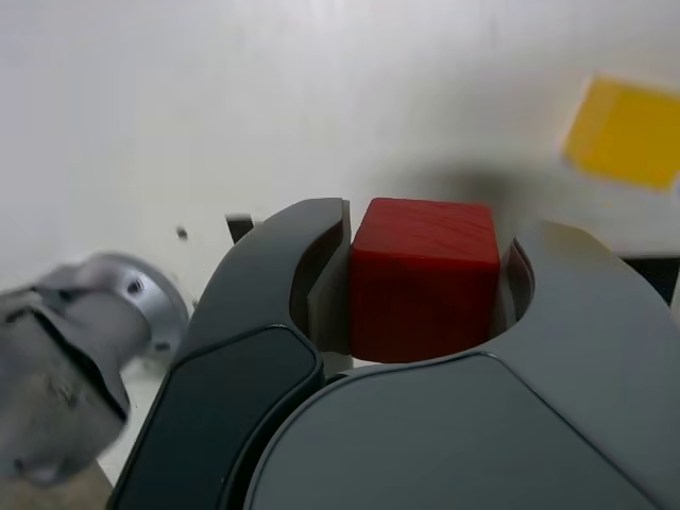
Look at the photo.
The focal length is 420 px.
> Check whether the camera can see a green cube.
No.
